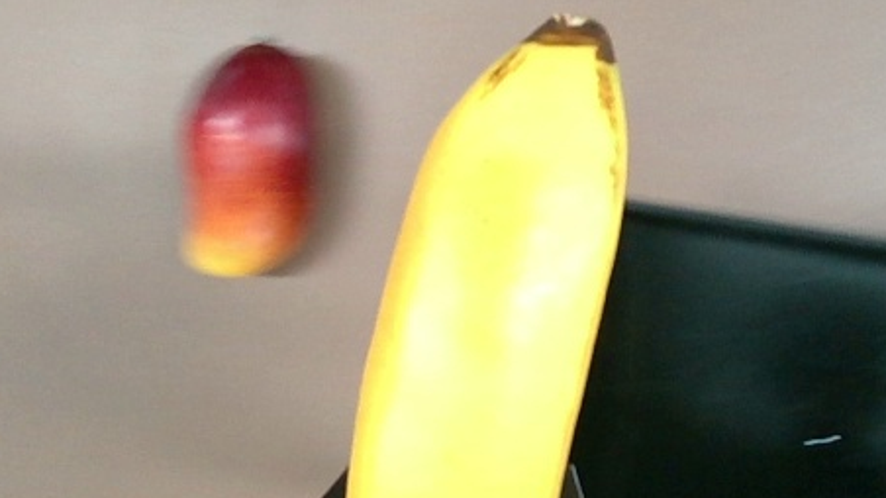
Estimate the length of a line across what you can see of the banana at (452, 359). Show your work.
Physical size ≈ 3.6 cm
Endpoints: (371, 343), (584, 386)
Size in pixels = √((584 - 371)² + (386 - 343)²) = 217 px
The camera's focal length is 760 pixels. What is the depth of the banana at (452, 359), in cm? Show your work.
Depth = focal length · physical size / size in pixels = 760 · 3.6 / 217 = 12.6 cm
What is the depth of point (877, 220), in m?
0.401
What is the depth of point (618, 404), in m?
0.421
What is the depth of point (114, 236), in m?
0.433
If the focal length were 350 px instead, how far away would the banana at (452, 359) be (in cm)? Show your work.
Depth = focal length · physical size / size in pixels = 350 · 3.6 / 217 = 5.8 cm
